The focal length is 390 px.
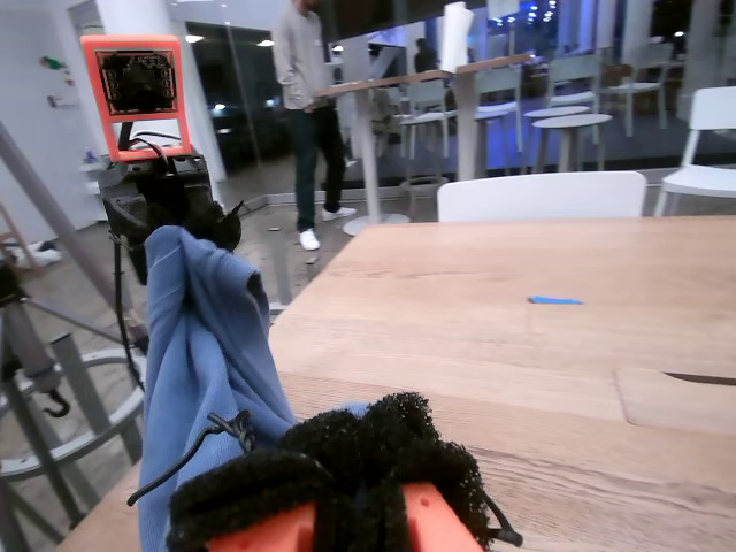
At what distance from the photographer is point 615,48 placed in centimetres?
240.3

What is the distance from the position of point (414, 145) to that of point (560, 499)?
287.1 cm

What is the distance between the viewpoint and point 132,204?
0.24 m

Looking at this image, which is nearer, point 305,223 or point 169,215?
point 169,215

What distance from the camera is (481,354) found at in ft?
1.68

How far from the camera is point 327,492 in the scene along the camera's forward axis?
0.256 ft

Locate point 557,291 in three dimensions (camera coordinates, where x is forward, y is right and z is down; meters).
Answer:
(0.624, 0.353, 0.026)

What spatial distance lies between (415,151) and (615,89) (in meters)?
1.30

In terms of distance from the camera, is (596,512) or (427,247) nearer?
(596,512)

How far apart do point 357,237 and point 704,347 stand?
68.8cm

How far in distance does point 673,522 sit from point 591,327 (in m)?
0.28

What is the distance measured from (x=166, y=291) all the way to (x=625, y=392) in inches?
18.58

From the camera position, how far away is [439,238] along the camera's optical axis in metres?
0.90

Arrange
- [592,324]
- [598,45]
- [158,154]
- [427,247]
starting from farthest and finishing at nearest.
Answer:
[598,45] → [427,247] → [592,324] → [158,154]

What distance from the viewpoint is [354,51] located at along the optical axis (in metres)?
2.66

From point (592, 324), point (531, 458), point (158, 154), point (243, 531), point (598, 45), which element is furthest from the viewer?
point (598, 45)

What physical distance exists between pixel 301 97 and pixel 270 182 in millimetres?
1344

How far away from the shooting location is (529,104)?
263.4 cm

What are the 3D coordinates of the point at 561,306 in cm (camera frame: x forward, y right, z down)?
(58.5, 33.8, 4.7)

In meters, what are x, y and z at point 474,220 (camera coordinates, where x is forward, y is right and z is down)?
(0.975, 0.347, -0.137)

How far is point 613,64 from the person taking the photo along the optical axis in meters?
2.44

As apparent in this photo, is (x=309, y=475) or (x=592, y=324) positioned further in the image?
(x=592, y=324)

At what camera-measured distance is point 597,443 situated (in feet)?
1.22
